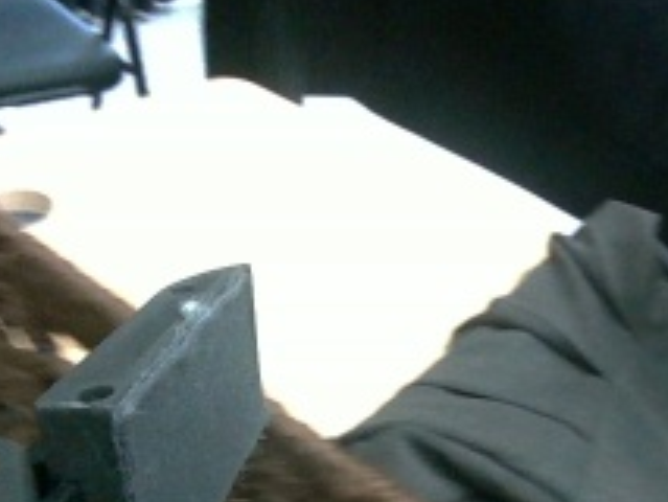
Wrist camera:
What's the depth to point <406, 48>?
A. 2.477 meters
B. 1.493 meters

B

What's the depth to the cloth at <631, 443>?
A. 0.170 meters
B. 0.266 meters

B

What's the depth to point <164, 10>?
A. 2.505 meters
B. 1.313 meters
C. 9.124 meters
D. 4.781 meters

A

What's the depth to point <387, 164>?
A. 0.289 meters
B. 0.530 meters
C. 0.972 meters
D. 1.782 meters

B

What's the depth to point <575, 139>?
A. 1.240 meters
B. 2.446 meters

A

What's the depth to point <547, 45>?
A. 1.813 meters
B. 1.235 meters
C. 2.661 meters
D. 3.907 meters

B

